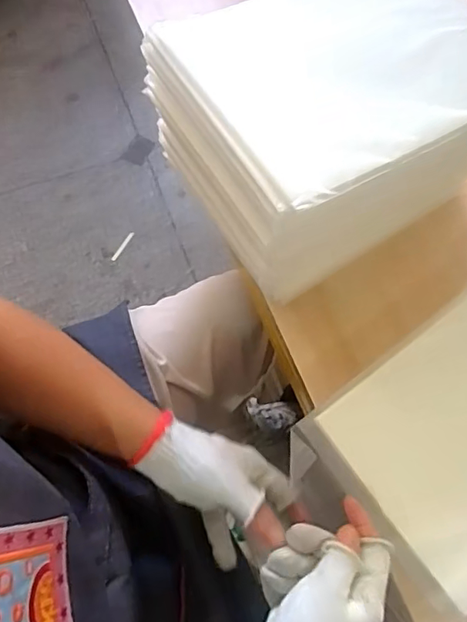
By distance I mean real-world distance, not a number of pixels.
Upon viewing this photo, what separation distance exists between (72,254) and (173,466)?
3.829ft

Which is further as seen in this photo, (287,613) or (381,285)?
(381,285)

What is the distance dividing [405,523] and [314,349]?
0.168m

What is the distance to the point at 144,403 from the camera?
1.444 feet

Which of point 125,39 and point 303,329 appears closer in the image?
point 303,329

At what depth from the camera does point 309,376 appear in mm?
508

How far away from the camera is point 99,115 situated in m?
1.623

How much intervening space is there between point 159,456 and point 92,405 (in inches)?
2.65

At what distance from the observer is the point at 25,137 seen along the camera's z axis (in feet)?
5.250

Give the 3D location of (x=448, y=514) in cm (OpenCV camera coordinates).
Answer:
(18.2, 17.1, 45.2)

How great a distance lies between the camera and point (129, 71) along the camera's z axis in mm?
1654

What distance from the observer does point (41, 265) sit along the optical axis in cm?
145.5

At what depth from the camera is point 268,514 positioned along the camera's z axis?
16.64 inches

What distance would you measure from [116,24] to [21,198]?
28.27 inches

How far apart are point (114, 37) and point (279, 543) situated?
176.1 cm

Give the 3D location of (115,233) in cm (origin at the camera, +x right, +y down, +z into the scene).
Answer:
(-34.9, -23.1, 149.3)

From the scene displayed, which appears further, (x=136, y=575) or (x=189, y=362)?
(x=189, y=362)

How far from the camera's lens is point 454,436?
0.479 metres

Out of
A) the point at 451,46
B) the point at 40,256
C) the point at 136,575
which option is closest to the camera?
the point at 451,46

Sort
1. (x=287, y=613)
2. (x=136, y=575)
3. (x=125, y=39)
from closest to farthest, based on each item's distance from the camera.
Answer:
(x=287, y=613)
(x=136, y=575)
(x=125, y=39)

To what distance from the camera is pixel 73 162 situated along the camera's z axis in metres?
1.578

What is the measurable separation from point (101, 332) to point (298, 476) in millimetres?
262

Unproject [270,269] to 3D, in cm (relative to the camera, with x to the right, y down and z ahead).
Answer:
(3.2, -3.7, 44.6)
